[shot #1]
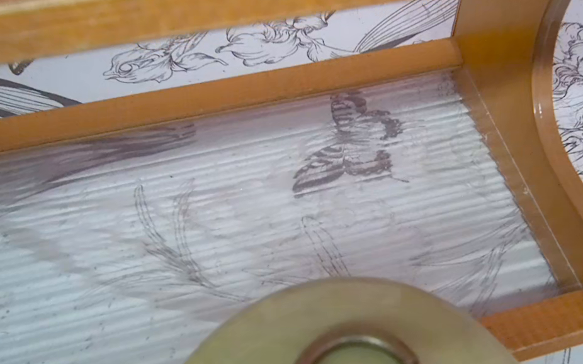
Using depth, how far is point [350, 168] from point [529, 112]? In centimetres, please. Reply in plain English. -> The Euclidean distance from point [350, 168] to point [529, 112] measures 10.0cm.
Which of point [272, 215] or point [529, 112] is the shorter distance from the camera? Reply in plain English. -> Comparing point [272, 215] and point [529, 112], the smaller distance from the camera belongs to point [529, 112].
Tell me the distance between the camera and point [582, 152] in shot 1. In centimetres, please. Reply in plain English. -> Seen from the camera, point [582, 152] in shot 1 lies at a depth of 23.8cm.
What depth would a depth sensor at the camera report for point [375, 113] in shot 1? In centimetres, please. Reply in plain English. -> The distance from the camera to point [375, 113] in shot 1 is 27.3cm.
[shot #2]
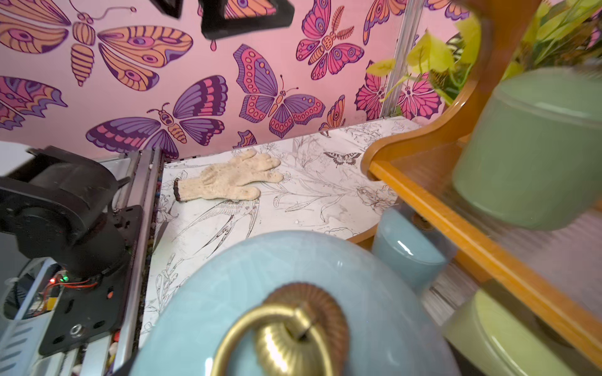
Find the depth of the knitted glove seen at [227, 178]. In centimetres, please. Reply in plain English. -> The knitted glove seen at [227, 178] has a depth from the camera of 42.9cm.
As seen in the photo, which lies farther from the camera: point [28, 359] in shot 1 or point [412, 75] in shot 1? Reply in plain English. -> Between point [412, 75] in shot 1 and point [28, 359] in shot 1, the one that lies farther from the camera is point [412, 75] in shot 1.
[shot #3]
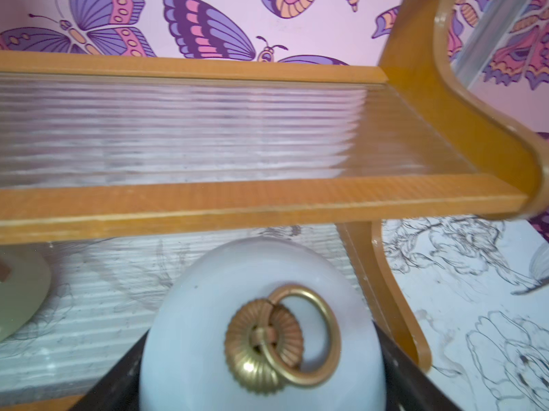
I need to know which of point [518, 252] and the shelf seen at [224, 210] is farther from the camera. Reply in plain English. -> Out of point [518, 252] and the shelf seen at [224, 210], the one further from the camera is point [518, 252].
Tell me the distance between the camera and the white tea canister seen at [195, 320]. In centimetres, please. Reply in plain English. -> The camera sees the white tea canister seen at [195, 320] at a depth of 7.3cm.
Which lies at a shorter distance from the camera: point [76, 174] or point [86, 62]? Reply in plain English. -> Point [76, 174] and point [86, 62] differ in depth, and the closer of them is point [76, 174].
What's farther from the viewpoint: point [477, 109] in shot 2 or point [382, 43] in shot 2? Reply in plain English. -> Given point [477, 109] in shot 2 and point [382, 43] in shot 2, the farther one from the lens is point [382, 43] in shot 2.
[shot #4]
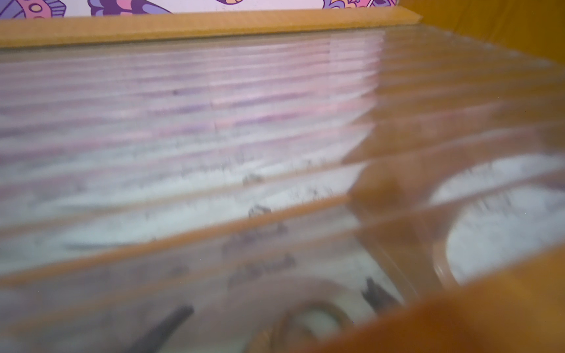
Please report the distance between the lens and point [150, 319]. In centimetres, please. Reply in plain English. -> The distance between the lens and point [150, 319] is 7.1cm.
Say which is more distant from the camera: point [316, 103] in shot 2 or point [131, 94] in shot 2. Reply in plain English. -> Depth comparison of point [316, 103] in shot 2 and point [131, 94] in shot 2: the farther is point [316, 103] in shot 2.
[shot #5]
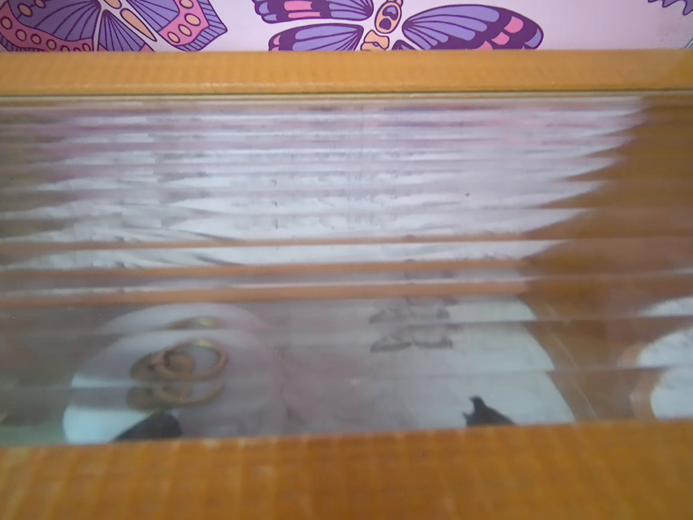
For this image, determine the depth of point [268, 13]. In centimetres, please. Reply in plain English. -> The range from the camera to point [268, 13] is 36.9cm.
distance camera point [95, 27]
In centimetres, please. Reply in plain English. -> Looking through the camera, point [95, 27] is about 36.3cm away.
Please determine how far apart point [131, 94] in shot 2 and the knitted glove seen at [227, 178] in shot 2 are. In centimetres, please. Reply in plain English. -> The 3D distance between point [131, 94] in shot 2 and the knitted glove seen at [227, 178] in shot 2 comes to 28.6cm.
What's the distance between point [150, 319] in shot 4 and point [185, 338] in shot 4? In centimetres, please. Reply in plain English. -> The distance of point [150, 319] in shot 4 from point [185, 338] in shot 4 is about 1.3cm.
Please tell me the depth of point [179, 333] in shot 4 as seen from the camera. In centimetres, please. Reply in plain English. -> Point [179, 333] in shot 4 lies at roughly 6.9cm from the camera.
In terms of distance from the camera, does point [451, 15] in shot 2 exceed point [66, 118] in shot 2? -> yes
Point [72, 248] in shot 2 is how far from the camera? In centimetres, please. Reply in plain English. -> The camera is separated from point [72, 248] in shot 2 by 23.5cm.
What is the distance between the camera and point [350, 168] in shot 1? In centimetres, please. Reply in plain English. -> By my estimate, point [350, 168] in shot 1 is 25.0cm from the camera.
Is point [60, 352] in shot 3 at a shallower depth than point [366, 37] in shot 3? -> yes
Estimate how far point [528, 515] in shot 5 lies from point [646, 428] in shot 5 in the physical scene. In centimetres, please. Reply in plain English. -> From point [646, 428] in shot 5 to point [528, 515] in shot 5 it is 4.0cm.
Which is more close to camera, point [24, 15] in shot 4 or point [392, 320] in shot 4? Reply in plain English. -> Looking at point [24, 15] in shot 4 and point [392, 320] in shot 4, the camera sits closer to point [392, 320] in shot 4.
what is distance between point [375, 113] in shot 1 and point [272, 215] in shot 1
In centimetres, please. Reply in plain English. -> The 3D distance between point [375, 113] in shot 1 and point [272, 215] in shot 1 comes to 9.4cm.
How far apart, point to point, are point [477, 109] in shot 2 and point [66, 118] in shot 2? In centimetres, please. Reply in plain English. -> The Euclidean distance from point [477, 109] in shot 2 to point [66, 118] in shot 2 measures 71.7cm.
